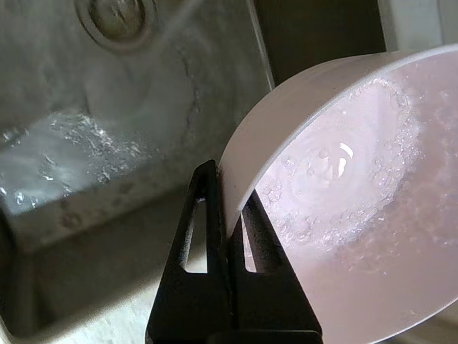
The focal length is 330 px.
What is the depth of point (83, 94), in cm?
46.1
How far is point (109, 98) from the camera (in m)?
0.478
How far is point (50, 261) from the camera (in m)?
0.383
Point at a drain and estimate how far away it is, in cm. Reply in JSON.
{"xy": [117, 21], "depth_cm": 48.1}
